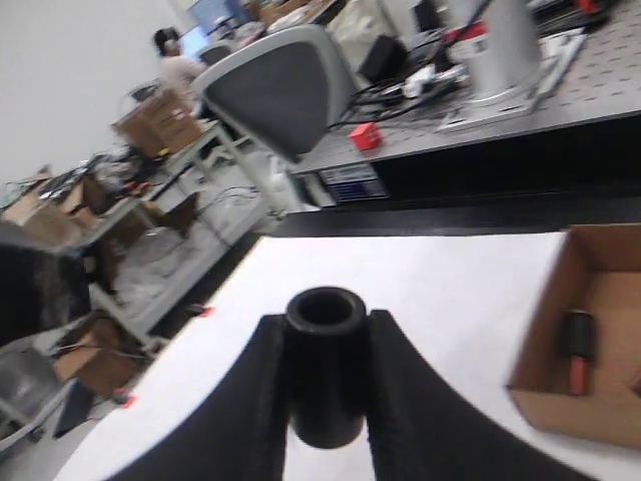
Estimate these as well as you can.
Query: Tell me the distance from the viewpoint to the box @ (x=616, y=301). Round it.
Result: ~39 centimeters
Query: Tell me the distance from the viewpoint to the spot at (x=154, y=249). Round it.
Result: ~266 centimeters
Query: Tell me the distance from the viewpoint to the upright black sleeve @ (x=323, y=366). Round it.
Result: ~10 centimeters
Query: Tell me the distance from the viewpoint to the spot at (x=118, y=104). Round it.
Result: ~396 centimeters
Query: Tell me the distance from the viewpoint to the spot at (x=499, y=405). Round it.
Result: ~38 centimeters
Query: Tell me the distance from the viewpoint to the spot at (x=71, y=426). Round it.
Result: ~235 centimeters
